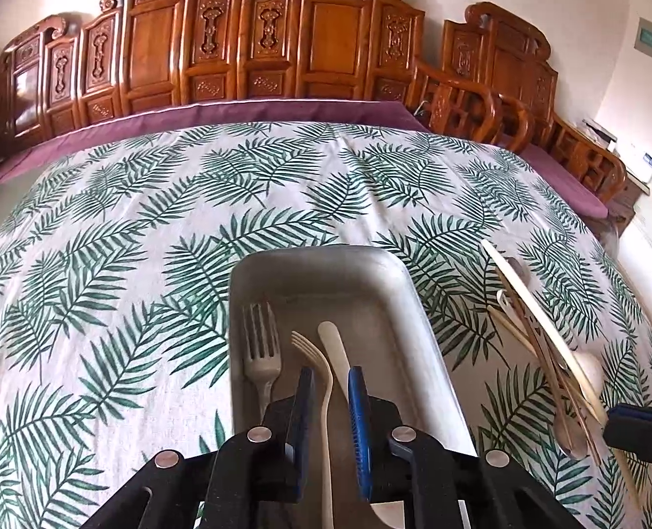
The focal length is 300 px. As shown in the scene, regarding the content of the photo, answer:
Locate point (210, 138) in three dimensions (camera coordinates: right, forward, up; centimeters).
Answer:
(-19.5, 46.5, 22.1)

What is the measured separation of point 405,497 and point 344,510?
0.12 m

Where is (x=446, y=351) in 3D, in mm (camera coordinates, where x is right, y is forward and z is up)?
(99, 230, -70)

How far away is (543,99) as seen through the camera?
1.09 m

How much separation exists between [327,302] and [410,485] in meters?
0.19

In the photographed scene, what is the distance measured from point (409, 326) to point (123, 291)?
249 mm

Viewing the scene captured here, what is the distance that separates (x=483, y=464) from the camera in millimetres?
57

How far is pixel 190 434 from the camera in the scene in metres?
0.16

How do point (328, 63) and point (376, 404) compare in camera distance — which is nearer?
point (376, 404)

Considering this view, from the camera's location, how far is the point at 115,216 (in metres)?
0.31

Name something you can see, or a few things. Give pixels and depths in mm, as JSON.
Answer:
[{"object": "metal fork", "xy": [261, 345], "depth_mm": 208}, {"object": "cream spoon", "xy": [332, 345], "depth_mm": 215}, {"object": "cream fork", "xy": [327, 459], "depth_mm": 162}, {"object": "grey tray", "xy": [318, 256], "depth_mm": 221}]

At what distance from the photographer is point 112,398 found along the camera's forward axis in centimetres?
16.8

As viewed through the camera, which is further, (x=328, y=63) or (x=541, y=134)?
(x=541, y=134)

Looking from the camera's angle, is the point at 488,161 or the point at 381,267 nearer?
the point at 381,267

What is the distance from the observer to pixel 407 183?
1.348ft

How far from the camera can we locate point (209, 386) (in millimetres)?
189

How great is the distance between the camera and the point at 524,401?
201 millimetres

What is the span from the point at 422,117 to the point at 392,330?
1.01 meters
